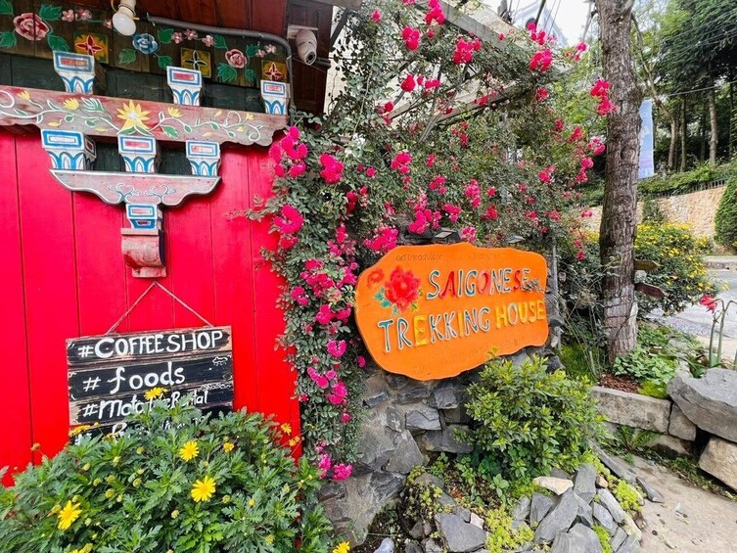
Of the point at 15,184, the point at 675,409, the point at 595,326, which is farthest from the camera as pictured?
the point at 595,326

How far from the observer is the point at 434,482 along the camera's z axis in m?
2.18

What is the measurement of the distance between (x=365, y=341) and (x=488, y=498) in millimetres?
1405

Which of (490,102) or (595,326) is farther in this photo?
(595,326)

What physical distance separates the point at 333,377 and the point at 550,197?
3130 mm

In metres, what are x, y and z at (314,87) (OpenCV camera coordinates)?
(-0.43, -1.50, 2.52)

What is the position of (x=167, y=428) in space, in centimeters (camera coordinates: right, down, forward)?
(-94, 71, 150)

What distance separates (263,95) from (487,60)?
2.08m

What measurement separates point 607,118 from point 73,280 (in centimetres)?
488

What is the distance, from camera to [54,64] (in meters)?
1.51

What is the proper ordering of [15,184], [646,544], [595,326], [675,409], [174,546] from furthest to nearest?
1. [595,326]
2. [675,409]
3. [646,544]
4. [15,184]
5. [174,546]

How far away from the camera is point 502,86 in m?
2.94

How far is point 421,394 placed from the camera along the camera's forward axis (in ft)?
7.63

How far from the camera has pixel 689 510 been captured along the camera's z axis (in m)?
2.34

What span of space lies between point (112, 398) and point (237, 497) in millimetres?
839

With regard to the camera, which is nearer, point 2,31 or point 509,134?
point 2,31

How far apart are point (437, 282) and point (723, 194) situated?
15.2 m

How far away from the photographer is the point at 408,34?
1970 millimetres

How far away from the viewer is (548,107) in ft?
10.2

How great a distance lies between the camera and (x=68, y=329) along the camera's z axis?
1540mm

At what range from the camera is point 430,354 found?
2263 millimetres

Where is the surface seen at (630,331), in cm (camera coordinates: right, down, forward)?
(289, 60, 345)

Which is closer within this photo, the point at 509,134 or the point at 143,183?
the point at 143,183
